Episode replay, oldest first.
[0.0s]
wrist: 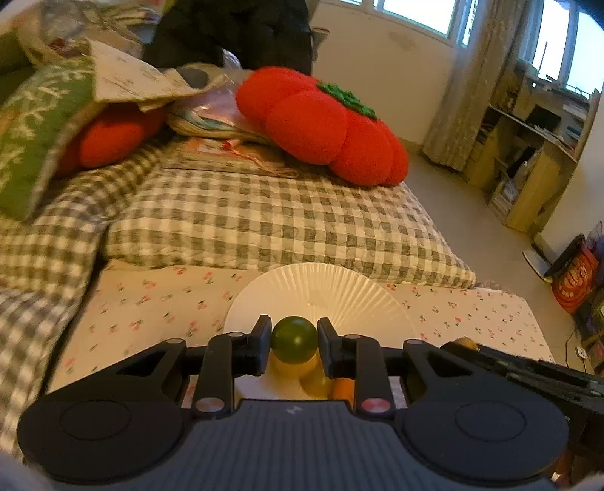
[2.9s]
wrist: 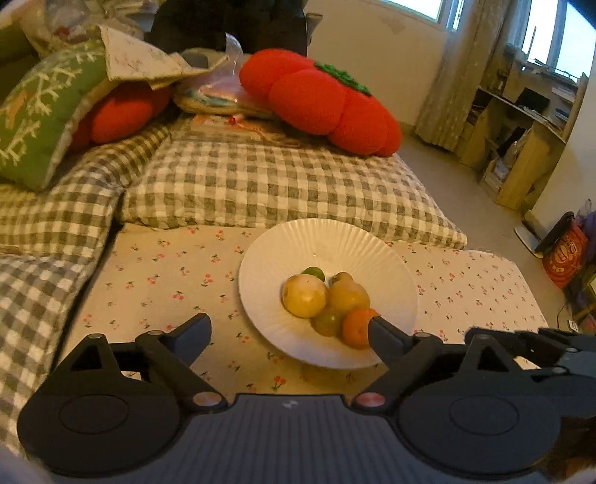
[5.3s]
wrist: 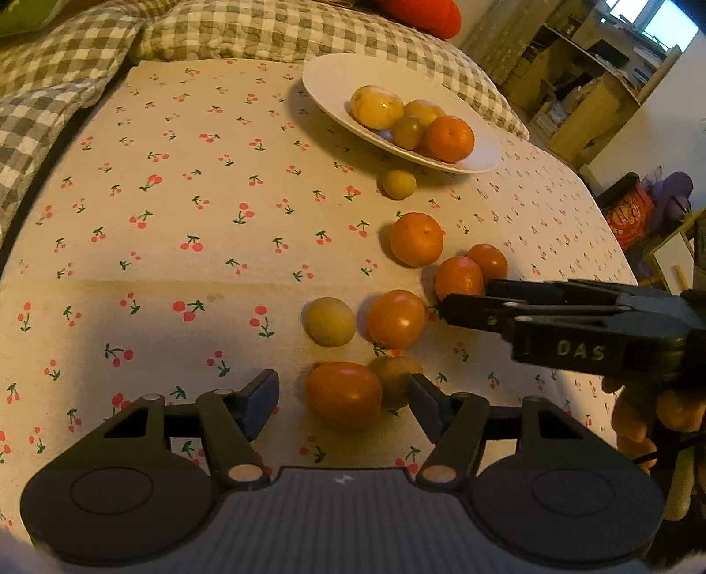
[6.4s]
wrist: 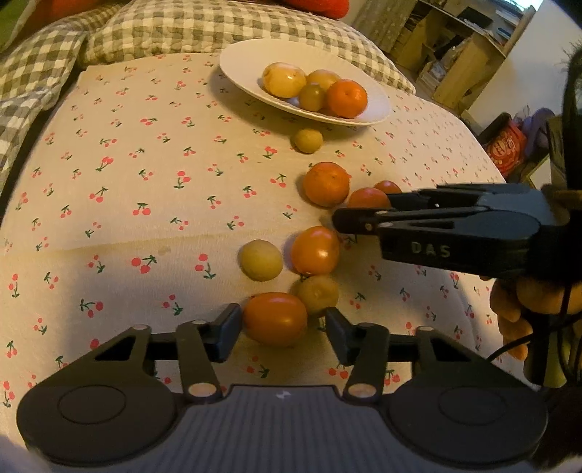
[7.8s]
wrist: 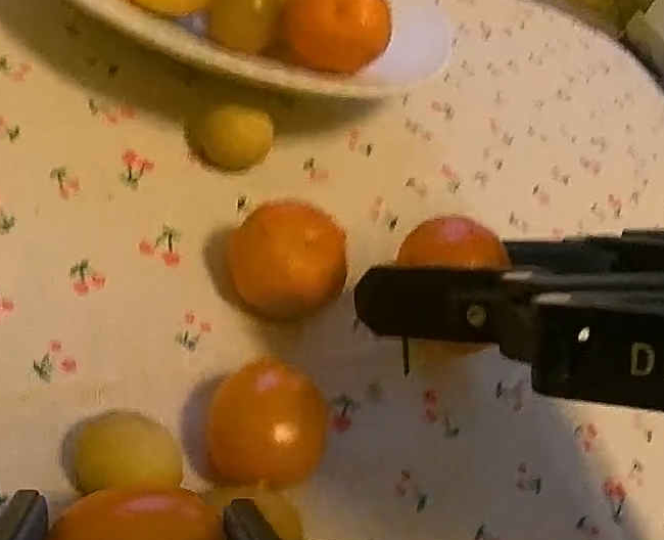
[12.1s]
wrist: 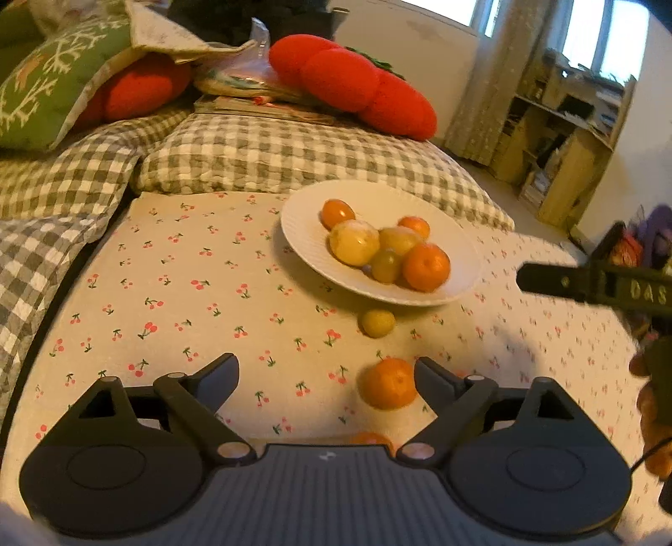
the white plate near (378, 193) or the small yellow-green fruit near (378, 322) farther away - the white plate
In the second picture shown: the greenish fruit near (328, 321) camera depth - 28 centimeters
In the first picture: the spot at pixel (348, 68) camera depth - 177 centimeters
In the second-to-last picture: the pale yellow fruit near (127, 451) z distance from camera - 17 centimeters
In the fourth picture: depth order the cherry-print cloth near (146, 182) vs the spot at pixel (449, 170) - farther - the spot at pixel (449, 170)
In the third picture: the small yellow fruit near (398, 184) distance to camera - 25 centimeters
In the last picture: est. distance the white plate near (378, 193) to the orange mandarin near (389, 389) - 26 centimeters
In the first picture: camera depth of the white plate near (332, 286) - 35 centimeters
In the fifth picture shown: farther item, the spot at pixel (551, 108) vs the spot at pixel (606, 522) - the spot at pixel (551, 108)
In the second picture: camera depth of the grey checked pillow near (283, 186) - 40 centimeters
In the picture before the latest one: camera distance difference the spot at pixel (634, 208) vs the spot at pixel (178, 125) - 17 centimeters
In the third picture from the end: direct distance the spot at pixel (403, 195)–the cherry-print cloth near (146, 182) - 20 centimeters
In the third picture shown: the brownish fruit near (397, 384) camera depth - 16 centimeters
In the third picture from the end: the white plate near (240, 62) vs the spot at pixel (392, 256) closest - the spot at pixel (392, 256)
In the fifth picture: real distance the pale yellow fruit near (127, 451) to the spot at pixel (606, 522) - 19 centimeters
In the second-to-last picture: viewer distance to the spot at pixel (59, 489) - 18 centimeters
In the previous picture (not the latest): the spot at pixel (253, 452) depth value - 19 centimeters
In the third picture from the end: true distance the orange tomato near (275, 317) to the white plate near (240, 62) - 29 centimeters
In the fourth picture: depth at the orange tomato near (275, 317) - 15 centimeters
